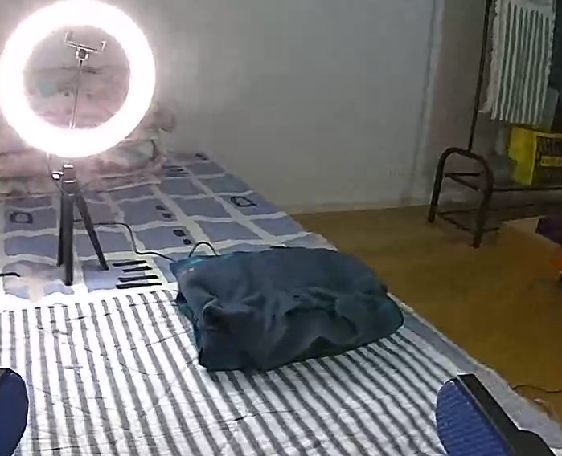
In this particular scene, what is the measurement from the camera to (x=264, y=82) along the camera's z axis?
79.93 inches

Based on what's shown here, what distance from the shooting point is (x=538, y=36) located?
215.6cm

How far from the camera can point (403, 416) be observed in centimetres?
58.3

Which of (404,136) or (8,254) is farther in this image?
(404,136)

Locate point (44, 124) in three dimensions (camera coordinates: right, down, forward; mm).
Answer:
(-390, -177, 748)

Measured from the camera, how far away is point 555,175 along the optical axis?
2.492 m

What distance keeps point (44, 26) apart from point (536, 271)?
2056 mm

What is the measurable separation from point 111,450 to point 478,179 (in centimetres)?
220.6

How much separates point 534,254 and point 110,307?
1882mm

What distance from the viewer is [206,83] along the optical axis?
190.2 cm

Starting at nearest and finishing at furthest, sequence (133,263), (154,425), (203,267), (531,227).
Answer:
(154,425), (203,267), (133,263), (531,227)

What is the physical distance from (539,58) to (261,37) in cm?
144.0

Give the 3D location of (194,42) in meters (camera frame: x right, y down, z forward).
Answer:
(-0.322, -0.725, 1.823)

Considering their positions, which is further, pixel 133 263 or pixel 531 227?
pixel 531 227

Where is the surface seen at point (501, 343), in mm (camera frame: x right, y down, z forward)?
(715, 361, 1456)

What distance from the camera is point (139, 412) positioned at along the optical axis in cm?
54.2

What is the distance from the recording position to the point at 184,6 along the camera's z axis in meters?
1.746

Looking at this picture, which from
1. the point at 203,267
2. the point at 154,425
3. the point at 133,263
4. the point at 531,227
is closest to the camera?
the point at 154,425

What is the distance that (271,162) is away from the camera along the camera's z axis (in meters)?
2.183

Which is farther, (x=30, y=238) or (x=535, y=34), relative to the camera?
(x=535, y=34)

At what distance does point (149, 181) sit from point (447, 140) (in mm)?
1828

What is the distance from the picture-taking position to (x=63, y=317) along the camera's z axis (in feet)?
2.306

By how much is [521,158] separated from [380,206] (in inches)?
32.04
